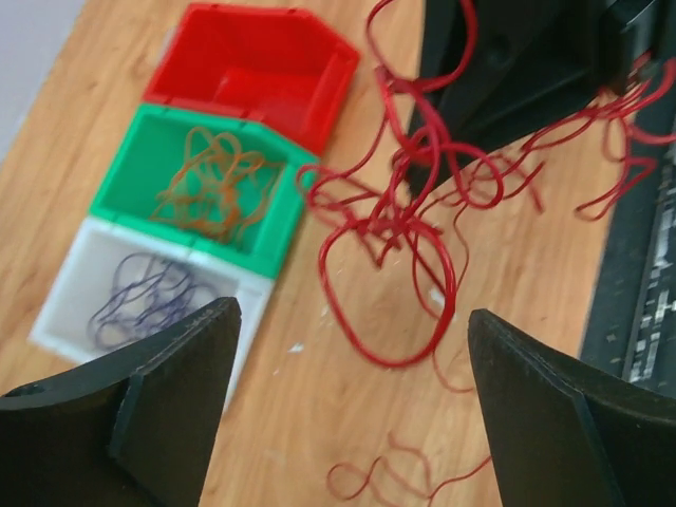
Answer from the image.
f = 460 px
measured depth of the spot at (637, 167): 37.3 centimetres
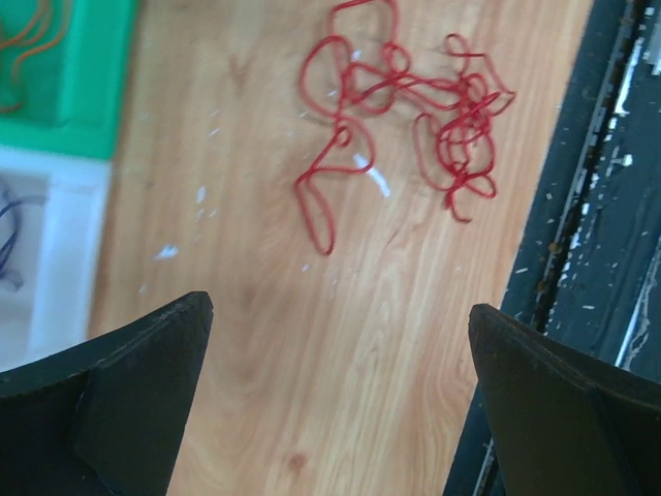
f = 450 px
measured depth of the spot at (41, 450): 6.8 centimetres
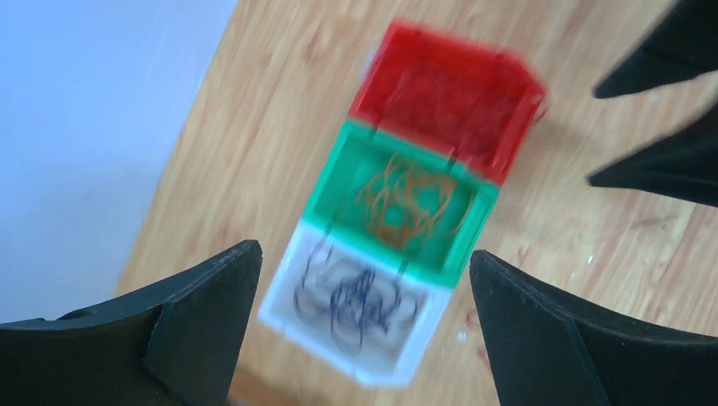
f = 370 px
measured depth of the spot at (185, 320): 8.9 centimetres
